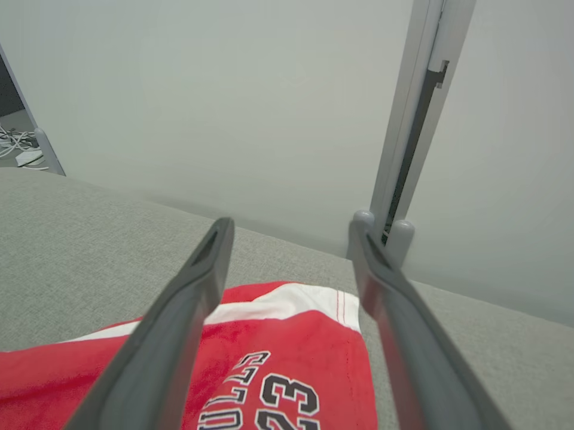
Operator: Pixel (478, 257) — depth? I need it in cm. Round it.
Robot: 48
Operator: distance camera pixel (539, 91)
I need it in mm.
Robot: 331
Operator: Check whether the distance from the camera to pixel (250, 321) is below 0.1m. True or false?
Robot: false
